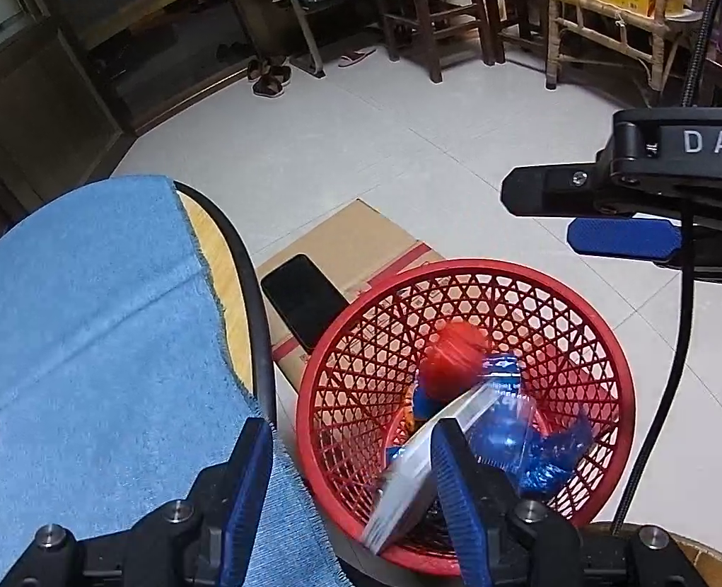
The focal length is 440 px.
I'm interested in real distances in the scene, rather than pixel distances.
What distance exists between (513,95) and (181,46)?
2036 mm

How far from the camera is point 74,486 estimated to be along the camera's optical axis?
0.254 meters

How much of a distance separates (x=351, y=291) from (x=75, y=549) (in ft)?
1.603

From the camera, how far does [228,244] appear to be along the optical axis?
1.221ft

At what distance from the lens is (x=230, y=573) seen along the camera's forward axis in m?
0.064

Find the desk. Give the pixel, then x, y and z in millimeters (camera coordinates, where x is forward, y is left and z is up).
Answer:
[100,329], at (350, 242, -30)

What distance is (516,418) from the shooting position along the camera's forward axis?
0.326m

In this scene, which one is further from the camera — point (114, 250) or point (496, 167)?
point (496, 167)

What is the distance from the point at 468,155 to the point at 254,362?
1.267 metres

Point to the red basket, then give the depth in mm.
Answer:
(616, 371), 267 mm

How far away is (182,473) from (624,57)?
1815 mm

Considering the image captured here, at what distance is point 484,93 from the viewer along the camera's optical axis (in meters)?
1.600

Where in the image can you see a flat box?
(404, 498)

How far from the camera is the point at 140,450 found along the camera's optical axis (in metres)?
0.262

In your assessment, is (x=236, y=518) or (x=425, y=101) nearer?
(x=236, y=518)

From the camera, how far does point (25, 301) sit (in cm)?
43.0

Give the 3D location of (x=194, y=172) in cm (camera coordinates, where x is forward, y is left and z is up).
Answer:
(176.9, 73.0, 54.1)

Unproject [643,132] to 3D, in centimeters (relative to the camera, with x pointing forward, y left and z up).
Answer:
(8.5, -7.0, 4.1)

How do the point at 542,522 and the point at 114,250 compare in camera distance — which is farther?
the point at 114,250

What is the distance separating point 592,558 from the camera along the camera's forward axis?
6.3cm
